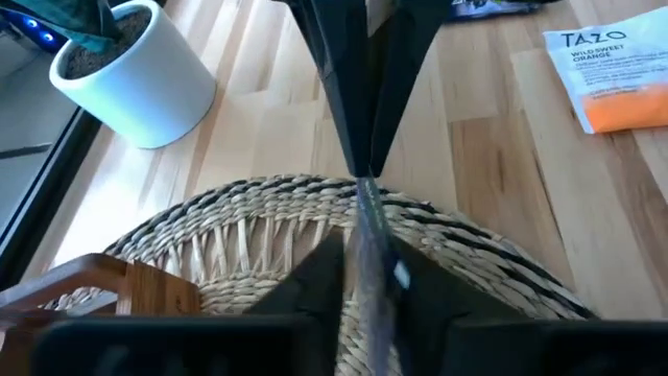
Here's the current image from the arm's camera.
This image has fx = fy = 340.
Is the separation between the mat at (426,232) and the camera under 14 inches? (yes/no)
Yes
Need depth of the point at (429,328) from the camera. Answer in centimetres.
Depth: 6.5 centimetres.
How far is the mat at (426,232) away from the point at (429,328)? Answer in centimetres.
11.1 centimetres
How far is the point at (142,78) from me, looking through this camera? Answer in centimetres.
Depth: 23.7 centimetres.
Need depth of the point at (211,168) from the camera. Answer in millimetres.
Depth: 256 millimetres.
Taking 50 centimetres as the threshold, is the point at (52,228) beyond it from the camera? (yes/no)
No
